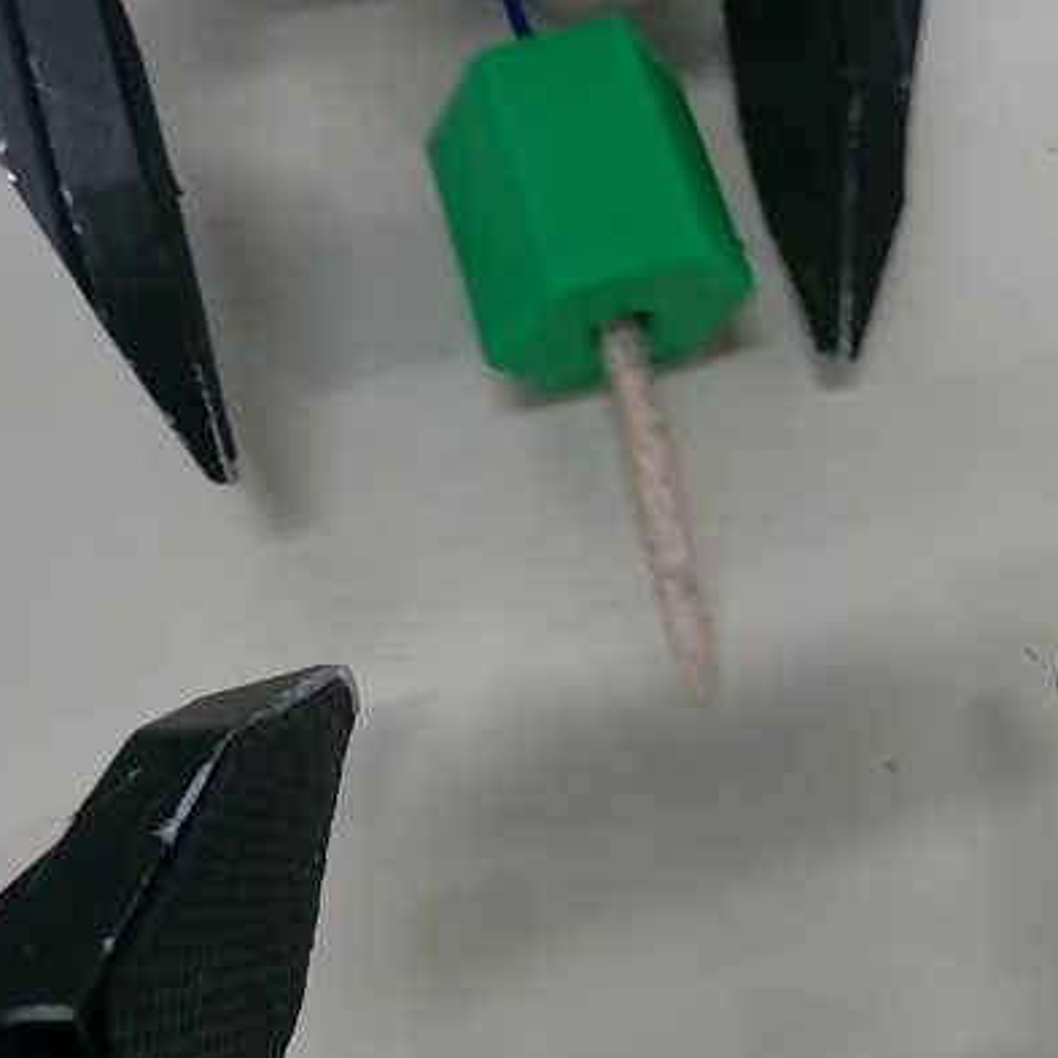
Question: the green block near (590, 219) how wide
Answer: 3.0 centimetres

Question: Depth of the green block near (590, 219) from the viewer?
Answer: 11.0 centimetres

